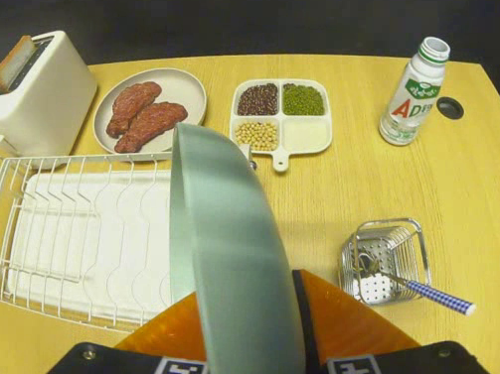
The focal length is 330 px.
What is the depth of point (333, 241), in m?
0.397
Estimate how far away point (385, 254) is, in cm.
35.7
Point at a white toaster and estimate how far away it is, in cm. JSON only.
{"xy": [35, 93], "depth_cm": 36.8}
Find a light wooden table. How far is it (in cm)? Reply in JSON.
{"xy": [480, 195], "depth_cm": 42.8}
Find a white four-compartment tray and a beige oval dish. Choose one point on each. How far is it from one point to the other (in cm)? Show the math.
White four-compartment tray: pixel (281, 116), depth ≈ 50.0 cm
Beige oval dish: pixel (189, 98), depth ≈ 53.2 cm
Gap across the image ≈ 16.0 cm
Depth gap = 53.2 − 50.0 = 3.2 cm
Distance = √(gap across the image² + depth gap²) = √(16.0² + 3.2²) = 16.3 cm
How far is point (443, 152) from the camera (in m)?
0.481
